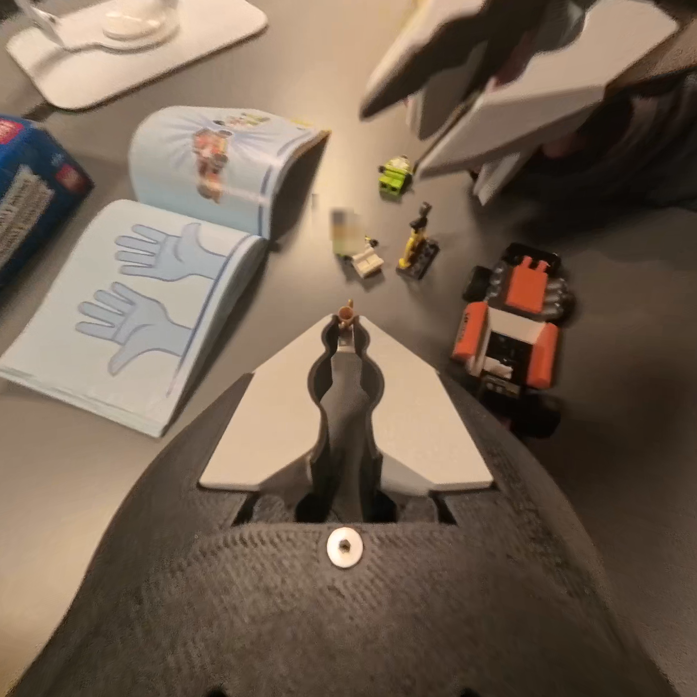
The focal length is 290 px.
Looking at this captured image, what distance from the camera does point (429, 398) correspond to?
86mm

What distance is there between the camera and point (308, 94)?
26.2 cm

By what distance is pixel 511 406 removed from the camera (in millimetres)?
139

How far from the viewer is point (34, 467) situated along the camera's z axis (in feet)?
0.491

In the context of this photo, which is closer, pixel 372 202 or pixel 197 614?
pixel 197 614

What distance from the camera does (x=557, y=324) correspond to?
0.570 ft

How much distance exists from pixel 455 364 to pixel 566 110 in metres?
0.113

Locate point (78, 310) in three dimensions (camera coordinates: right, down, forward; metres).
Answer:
(-0.157, -0.022, 0.170)

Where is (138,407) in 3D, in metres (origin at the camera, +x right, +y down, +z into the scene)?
(-0.113, 0.031, 0.157)

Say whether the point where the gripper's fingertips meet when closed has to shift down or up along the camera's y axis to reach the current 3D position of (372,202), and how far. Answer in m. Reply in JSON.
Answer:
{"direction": "up", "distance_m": 0.091}

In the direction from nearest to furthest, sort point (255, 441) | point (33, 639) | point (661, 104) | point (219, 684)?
1. point (219, 684)
2. point (255, 441)
3. point (33, 639)
4. point (661, 104)

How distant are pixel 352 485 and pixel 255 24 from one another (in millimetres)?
441

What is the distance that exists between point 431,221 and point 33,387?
260 mm

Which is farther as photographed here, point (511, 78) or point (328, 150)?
point (328, 150)

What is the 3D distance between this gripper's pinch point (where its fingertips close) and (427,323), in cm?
5.3

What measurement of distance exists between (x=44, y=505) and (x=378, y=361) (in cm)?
17.9

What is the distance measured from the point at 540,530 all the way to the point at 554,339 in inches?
4.98

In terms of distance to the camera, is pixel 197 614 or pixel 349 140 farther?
pixel 349 140

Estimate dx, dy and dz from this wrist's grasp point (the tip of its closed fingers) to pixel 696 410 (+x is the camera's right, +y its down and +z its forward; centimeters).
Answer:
(18.3, 4.8, 0.2)

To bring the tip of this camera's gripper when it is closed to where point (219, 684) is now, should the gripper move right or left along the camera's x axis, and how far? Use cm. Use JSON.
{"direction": "left", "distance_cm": 1.7}

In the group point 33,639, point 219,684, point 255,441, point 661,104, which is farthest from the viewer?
point 661,104

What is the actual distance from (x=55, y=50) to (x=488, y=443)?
1.652ft

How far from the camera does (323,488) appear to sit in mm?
144

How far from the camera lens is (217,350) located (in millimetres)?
172

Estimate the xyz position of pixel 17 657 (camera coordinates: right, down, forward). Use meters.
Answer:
(-0.138, 0.129, 0.122)

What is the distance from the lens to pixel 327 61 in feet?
0.919

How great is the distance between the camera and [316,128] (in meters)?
0.238
